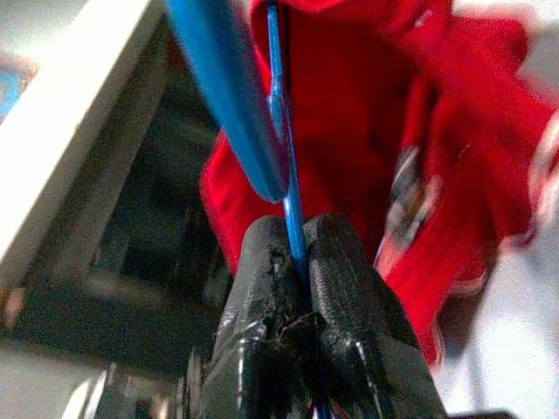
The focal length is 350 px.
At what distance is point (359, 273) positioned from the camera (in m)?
0.068

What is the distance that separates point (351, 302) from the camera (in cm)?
6.2

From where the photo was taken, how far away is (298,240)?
2.98 inches

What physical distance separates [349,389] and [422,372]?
0.044ft

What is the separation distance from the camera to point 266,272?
6.7cm

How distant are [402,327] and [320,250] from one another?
2.0 cm

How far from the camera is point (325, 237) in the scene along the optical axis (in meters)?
0.074

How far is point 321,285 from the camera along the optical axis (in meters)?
0.065

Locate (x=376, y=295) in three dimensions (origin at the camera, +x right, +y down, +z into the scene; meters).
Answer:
(0.018, 0.016, 0.065)

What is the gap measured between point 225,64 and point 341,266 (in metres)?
0.044

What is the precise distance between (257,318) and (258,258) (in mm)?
14

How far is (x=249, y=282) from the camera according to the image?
0.066m

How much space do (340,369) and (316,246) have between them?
0.080 feet

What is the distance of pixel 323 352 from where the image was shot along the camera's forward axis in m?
0.060

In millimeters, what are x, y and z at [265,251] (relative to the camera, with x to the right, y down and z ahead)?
(-3, 9, 72)

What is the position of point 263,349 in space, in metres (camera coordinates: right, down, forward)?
(-0.002, 0.022, 0.056)

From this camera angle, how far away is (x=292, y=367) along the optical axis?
58 millimetres

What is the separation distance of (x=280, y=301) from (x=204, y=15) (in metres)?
0.053
